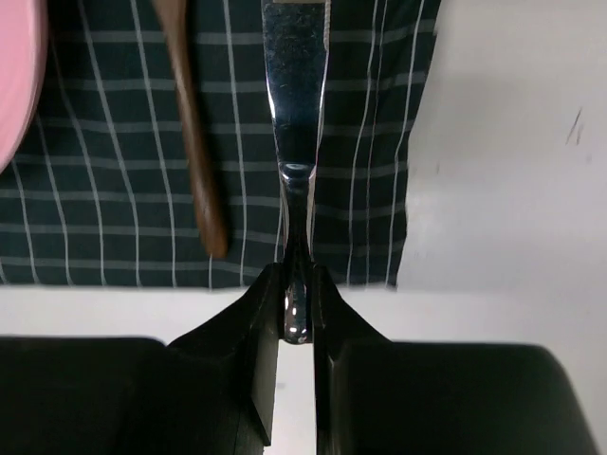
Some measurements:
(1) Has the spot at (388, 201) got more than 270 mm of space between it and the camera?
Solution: no
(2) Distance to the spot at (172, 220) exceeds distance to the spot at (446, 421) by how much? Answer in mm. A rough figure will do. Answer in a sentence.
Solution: The spot at (172, 220) is farther by 139 mm.
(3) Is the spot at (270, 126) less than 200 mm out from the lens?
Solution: yes
